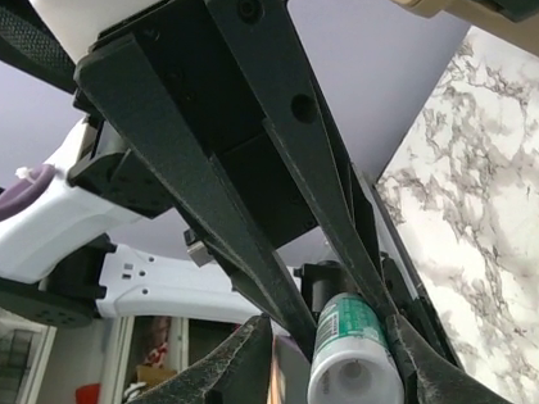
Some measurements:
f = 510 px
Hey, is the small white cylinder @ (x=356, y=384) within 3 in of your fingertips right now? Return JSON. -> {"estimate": true}
